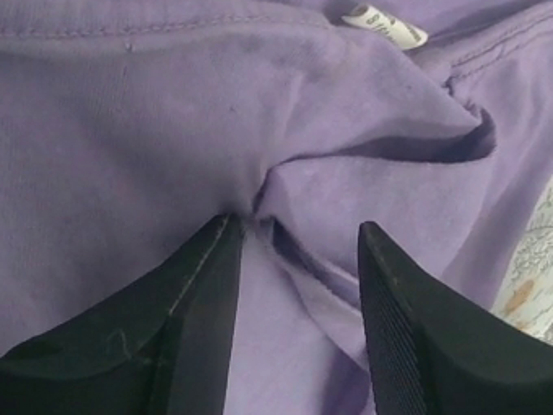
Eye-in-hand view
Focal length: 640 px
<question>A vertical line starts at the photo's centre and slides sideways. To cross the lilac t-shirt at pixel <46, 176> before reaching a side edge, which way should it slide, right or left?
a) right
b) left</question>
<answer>b) left</answer>
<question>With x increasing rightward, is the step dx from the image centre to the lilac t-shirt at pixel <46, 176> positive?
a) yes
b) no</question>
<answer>b) no</answer>
